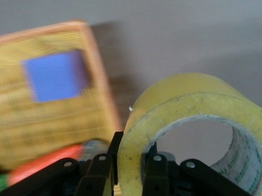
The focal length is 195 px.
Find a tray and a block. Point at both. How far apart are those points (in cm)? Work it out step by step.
Tray: pixel (14, 121), depth ≈ 34.5 cm
Block: pixel (54, 75), depth ≈ 25.8 cm
Difference in the image plane ≈ 14.0 cm
Depth difference = 34.5 - 25.8 = 8.7 cm
Distance = √(difference in the image plane² + depth difference²) = √(14.0² + 8.7²) = 16.5 cm
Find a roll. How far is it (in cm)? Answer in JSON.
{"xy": [200, 105], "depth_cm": 11.2}
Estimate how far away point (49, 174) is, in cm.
10.1
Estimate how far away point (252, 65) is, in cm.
31.2
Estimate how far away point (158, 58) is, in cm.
31.6
